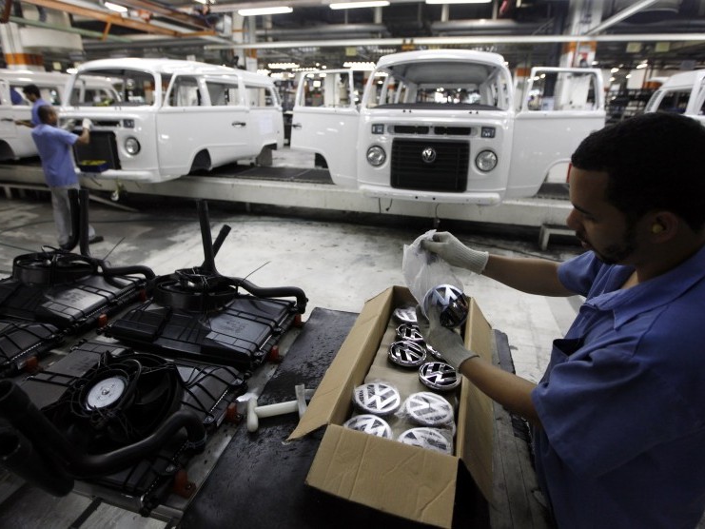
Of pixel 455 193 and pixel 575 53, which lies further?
pixel 575 53

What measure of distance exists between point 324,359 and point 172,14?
33.7 feet

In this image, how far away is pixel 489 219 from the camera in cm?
512

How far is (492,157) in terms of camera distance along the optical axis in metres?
4.04

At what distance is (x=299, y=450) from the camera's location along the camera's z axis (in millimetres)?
1457

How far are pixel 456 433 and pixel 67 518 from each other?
1.55 meters

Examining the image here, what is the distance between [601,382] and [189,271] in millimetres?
2075

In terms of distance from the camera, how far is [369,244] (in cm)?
523

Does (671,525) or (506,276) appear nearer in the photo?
(671,525)

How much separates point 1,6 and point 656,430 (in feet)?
37.6

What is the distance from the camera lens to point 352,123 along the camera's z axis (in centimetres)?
458

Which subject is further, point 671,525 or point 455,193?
point 455,193

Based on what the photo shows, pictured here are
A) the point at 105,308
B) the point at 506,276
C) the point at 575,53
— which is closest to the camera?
the point at 506,276

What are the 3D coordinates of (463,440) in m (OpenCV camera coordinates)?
(0.34, 0.53, 1.25)

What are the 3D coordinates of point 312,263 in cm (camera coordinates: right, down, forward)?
(-44, -2, 459)

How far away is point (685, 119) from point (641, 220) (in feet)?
0.75

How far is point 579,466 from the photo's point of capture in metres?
0.95

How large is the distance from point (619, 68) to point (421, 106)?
17.9m

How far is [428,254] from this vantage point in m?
1.91

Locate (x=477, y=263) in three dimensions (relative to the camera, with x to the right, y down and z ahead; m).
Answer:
(0.56, -0.01, 1.85)

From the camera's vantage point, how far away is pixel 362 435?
1194 millimetres

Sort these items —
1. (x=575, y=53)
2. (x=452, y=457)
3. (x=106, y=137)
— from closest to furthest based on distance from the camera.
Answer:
(x=452, y=457) → (x=106, y=137) → (x=575, y=53)

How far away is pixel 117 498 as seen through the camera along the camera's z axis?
1.29 m
